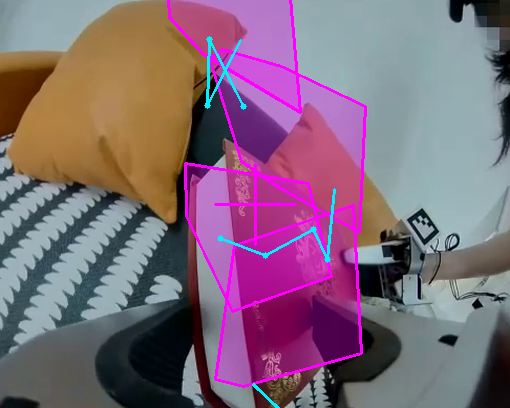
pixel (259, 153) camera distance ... 42.4 centimeters
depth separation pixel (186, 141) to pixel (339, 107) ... 17.7 centimeters
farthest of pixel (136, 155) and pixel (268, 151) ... pixel (268, 151)
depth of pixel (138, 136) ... 17.5 centimeters
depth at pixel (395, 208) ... 61.0 centimeters
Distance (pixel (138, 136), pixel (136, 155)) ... 2.7 centimeters
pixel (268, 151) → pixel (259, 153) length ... 2.3 centimeters
